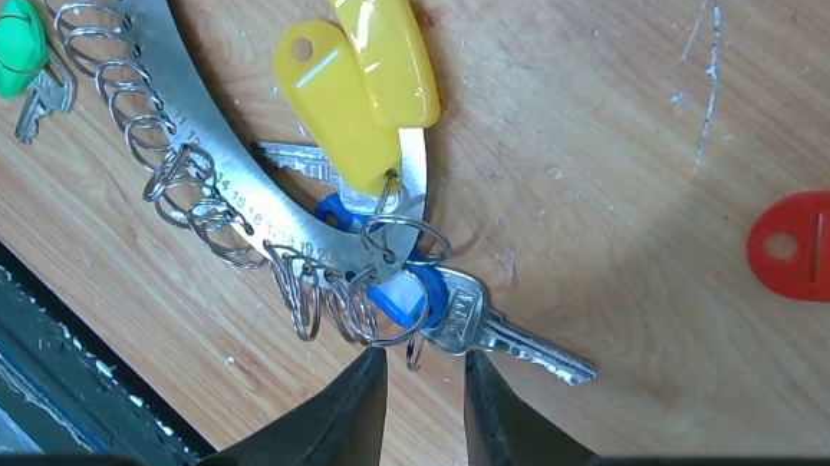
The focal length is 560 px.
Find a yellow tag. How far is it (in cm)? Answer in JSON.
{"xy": [316, 70], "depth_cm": 14.1}
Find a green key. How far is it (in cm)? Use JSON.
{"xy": [19, 42], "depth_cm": 19.3}
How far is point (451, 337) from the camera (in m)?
0.160
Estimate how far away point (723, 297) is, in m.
0.124
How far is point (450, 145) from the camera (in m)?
0.139
